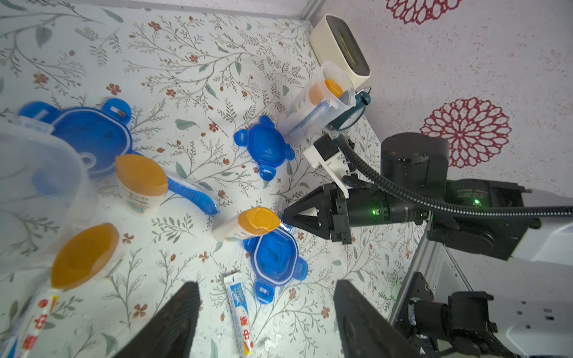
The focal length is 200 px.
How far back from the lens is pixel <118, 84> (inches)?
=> 11.1 in
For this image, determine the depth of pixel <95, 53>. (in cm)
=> 28.0 cm
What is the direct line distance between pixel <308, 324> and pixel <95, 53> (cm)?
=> 48.5 cm
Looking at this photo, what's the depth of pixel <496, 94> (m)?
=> 0.462 m
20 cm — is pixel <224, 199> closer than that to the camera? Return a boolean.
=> False
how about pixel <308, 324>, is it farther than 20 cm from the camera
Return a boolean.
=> True
